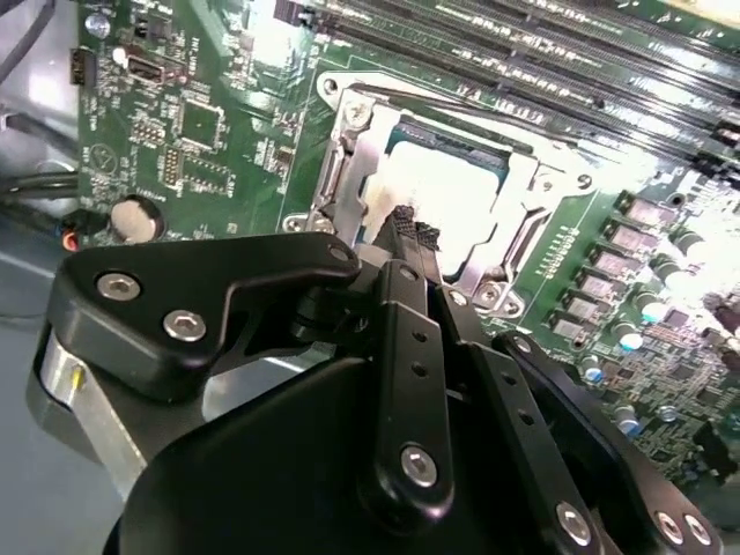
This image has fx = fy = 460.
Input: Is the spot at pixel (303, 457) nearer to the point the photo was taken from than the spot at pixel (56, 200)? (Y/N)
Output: Y
